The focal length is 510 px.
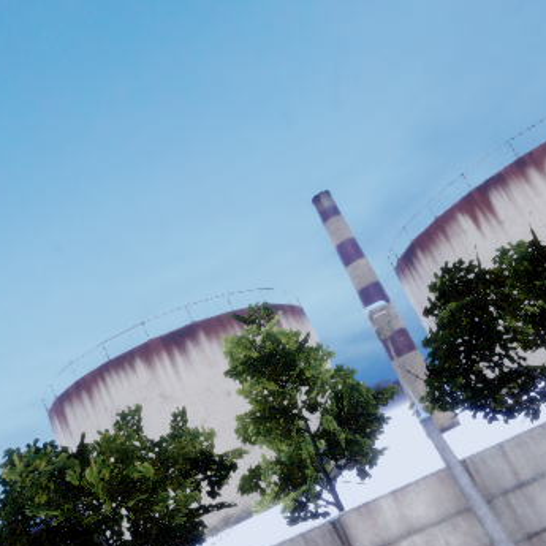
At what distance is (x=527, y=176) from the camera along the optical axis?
7833 centimetres

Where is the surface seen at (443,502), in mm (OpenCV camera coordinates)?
(3598, 4896, 10107)

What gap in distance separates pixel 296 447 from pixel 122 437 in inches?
264

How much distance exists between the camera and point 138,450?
13344mm

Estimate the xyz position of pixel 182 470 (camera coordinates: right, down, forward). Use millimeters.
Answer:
(-2658, 5872, 14009)

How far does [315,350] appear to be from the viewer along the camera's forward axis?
18.0m

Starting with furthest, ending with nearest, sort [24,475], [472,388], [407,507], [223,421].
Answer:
[223,421] > [472,388] > [24,475] > [407,507]

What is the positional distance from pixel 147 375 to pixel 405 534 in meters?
70.7

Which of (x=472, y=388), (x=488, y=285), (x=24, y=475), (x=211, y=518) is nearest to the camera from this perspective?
(x=24, y=475)

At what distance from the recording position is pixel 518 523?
386 inches

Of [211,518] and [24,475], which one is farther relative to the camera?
[211,518]

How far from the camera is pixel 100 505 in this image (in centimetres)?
1342

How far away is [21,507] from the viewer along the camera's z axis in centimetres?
1233

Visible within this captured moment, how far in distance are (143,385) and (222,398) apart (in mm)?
12446

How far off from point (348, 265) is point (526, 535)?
214 ft

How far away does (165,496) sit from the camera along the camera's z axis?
13092 millimetres

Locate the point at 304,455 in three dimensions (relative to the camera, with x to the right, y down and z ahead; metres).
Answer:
(1.12, 6.66, 17.42)

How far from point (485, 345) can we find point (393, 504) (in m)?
6.87

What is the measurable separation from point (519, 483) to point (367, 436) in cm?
622

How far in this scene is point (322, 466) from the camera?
650 inches

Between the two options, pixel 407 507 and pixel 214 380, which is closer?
pixel 407 507

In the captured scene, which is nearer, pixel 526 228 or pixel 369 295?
pixel 369 295

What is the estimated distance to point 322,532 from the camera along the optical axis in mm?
10105
